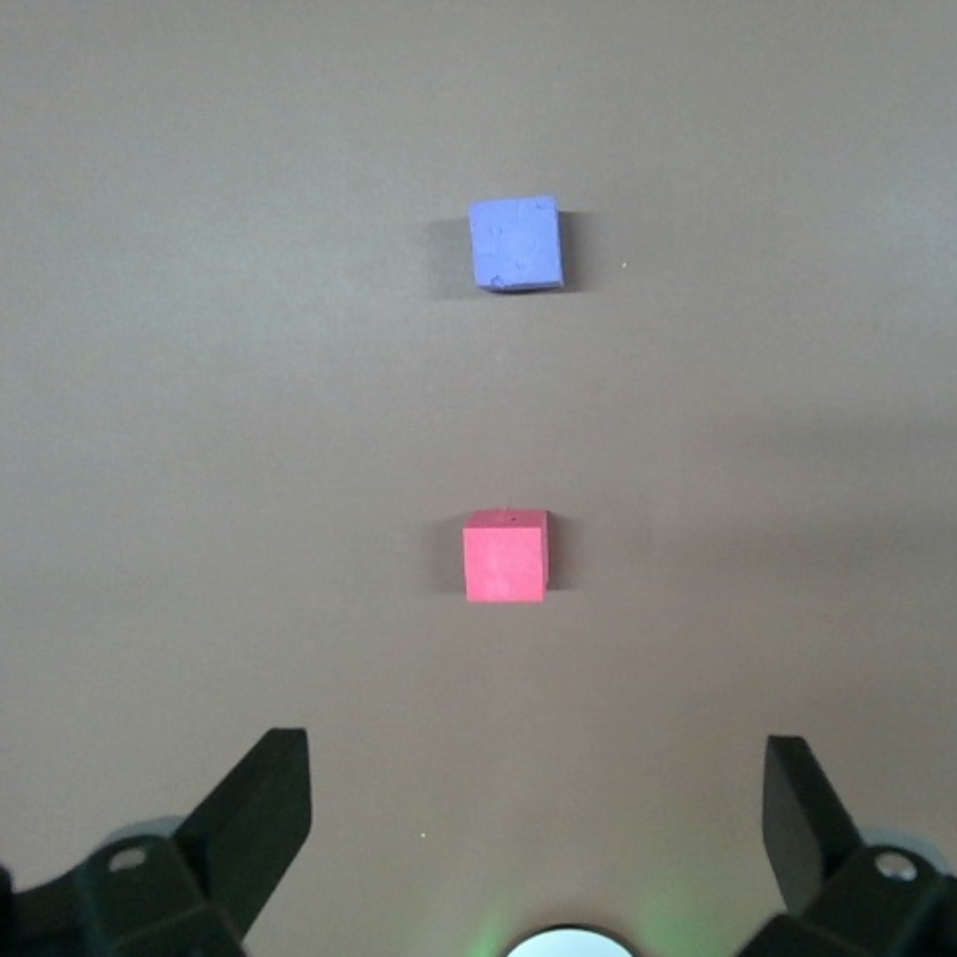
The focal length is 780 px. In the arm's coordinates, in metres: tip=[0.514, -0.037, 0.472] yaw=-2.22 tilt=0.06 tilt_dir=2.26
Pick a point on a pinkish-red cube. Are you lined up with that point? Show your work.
Pinkish-red cube: pixel (507, 539)
Spot straight below the gripper: (582, 476)
Gap right in the picture ≈ -0.057 m
Gap up in the picture ≈ -0.039 m
Picture right, in the arm's axes = (cos(yaw), sin(yaw)) = (cos(-2.22), sin(-2.22)) = (-0.605, -0.797)
Picture up, in the arm's axes = (-sin(yaw), cos(yaw)) = (0.797, -0.605)
Move = gap right × picture right + gap up × picture up = -0.057 × (-0.605, -0.797) + (-0.039) × (0.797, -0.605) = (0.003, 0.069) m
New position = tip + move = (0.514, -0.037) + (0.003, 0.069) = (0.517, 0.032) m
Distance to move = √(0.003² + 0.069²) = 0.069 m
Lined up (within 0.02 m)? 0.069 ≥ 0.02, so no
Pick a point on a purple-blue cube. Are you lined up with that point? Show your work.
Purple-blue cube: pixel (515, 238)
Spot straight below the gripper: (582, 476)
Gap right in the picture ≈ -0.041 m
Gap up in the picture ≈ 0.180 m
Picture right, in the arm's axes = (cos(yaw), sin(yaw)) = (cos(-2.22), sin(-2.22)) = (-0.605, -0.797)
Picture up, in the arm's axes = (-sin(yaw), cos(yaw)) = (0.797, -0.605)
Move = gap right × picture right + gap up × picture up = -0.041 × (-0.605, -0.797) + 0.180 × (0.797, -0.605) = (0.168, -0.076) m
New position = tip + move = (0.514, -0.037) + (0.168, -0.076) = (0.682, -0.113) m
Distance to move = √(0.168² + (-0.076)²) = 0.184 m
Lined up (within 0.02 m)? 0.184 ≥ 0.02, so no
